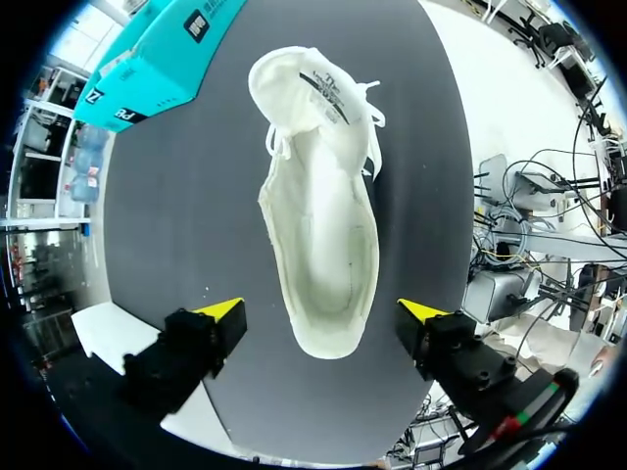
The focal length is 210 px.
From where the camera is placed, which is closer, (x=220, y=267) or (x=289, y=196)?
(x=289, y=196)

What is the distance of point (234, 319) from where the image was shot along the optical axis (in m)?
0.090

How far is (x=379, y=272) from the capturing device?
225mm

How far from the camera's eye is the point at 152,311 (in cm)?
26.1

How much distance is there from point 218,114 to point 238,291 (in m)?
0.248

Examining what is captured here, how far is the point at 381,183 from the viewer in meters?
0.221

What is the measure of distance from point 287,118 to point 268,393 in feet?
1.200

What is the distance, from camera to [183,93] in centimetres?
21.3

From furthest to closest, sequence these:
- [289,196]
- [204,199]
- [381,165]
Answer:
[204,199], [381,165], [289,196]

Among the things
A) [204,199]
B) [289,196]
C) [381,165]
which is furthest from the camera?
[204,199]

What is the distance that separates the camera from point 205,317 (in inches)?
2.80

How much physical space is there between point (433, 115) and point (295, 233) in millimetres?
234

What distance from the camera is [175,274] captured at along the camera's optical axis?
25.0 centimetres

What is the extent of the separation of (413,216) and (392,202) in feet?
0.102

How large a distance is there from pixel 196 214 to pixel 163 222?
7.5cm

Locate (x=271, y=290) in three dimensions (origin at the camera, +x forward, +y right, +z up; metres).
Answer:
(0.237, -0.059, -0.075)

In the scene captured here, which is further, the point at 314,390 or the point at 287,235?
the point at 314,390

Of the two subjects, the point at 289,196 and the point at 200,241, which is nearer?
the point at 289,196

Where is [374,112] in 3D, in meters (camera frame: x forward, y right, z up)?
(0.218, 0.066, 0.142)

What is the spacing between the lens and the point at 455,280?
218 millimetres

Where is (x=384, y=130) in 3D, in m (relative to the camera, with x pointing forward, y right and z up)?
(0.218, 0.076, 0.116)

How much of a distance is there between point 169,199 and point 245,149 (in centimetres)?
14.3

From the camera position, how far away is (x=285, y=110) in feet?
0.337
